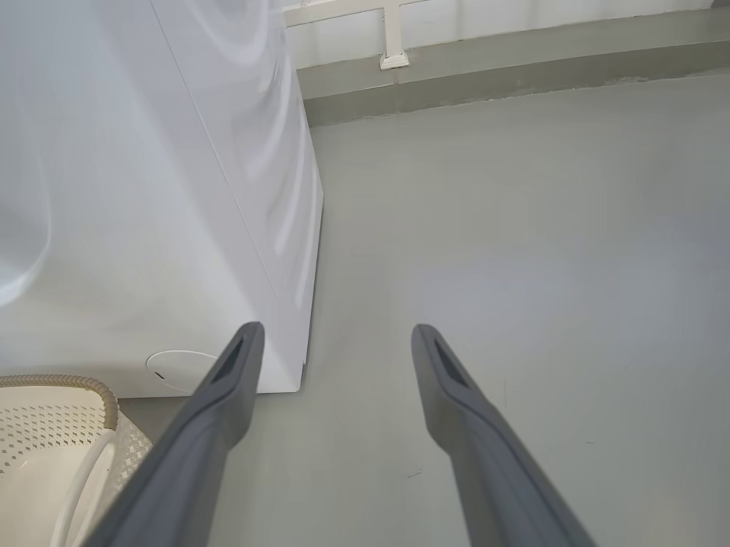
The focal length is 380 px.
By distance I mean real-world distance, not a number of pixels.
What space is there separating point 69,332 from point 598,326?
562mm

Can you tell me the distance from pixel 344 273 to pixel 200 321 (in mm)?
270

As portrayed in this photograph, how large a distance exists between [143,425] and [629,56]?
1.083m

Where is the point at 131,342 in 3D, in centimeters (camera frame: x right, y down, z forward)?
(-22.7, 6.7, 34.0)

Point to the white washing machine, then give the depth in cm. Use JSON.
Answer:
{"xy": [143, 189], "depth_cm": 21.1}

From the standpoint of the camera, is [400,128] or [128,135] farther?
[400,128]

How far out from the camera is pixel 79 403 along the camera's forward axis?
35.4cm

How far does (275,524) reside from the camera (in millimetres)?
353

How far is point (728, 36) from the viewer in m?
0.764

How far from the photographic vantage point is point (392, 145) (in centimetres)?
77.0

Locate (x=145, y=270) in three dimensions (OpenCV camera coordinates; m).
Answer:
(-0.164, -0.003, 0.263)

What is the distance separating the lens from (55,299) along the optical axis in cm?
28.8

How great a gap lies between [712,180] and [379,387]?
1.918 feet

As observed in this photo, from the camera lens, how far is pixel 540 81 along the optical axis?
2.668 ft

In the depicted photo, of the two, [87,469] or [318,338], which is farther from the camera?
[318,338]

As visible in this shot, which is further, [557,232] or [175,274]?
[557,232]

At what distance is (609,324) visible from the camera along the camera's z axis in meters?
0.448

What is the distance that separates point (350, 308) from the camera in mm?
511
